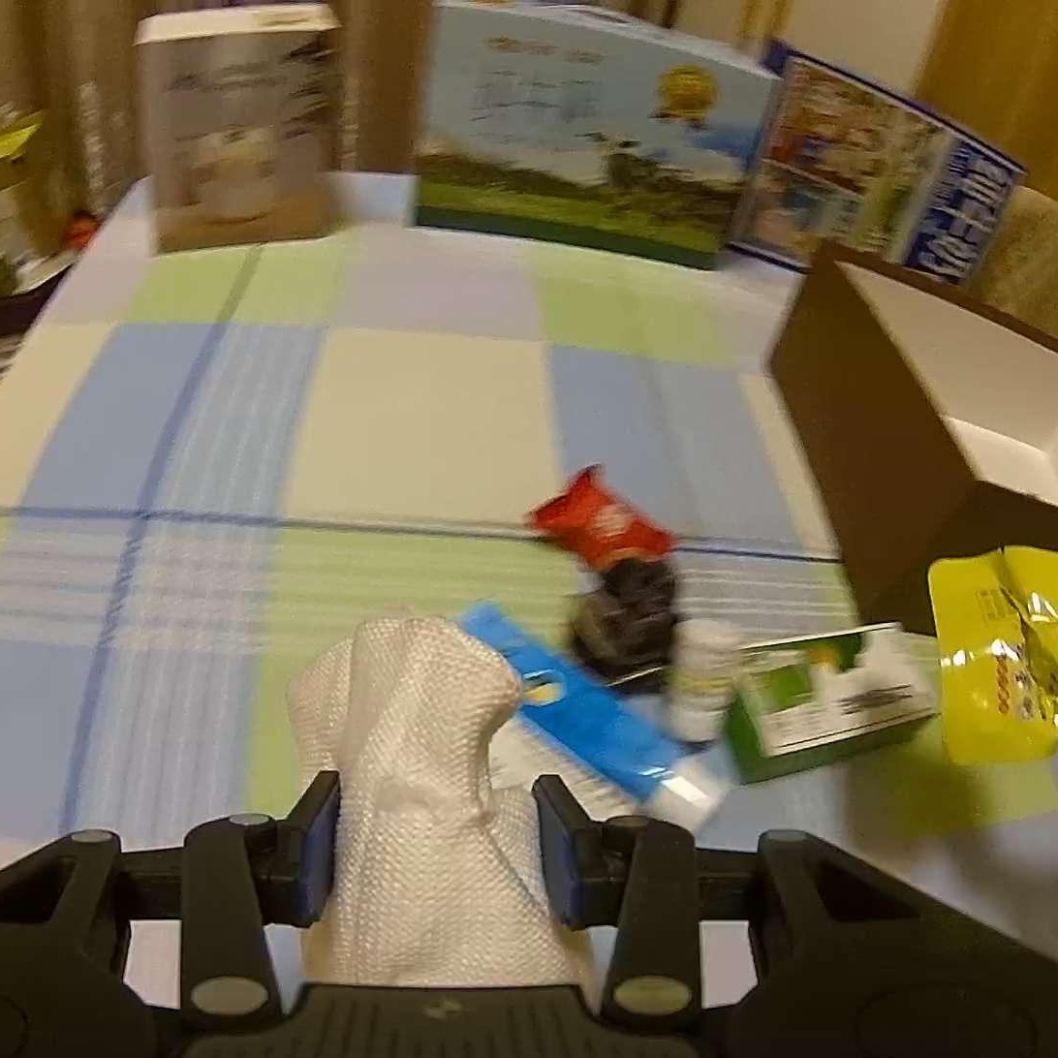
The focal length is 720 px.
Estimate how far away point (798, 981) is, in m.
0.06
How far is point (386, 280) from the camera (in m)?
0.48
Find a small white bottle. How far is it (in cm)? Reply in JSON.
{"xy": [704, 679], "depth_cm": 28.2}
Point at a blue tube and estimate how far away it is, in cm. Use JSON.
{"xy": [588, 718], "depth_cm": 29.2}
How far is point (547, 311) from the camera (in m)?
0.49
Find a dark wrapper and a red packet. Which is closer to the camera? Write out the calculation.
Dark wrapper: pixel (627, 621), depth ~ 29.8 cm
Red packet: pixel (603, 524), depth ~ 34.6 cm
Compare the depths: 29.8 < 34.6
Answer: dark wrapper
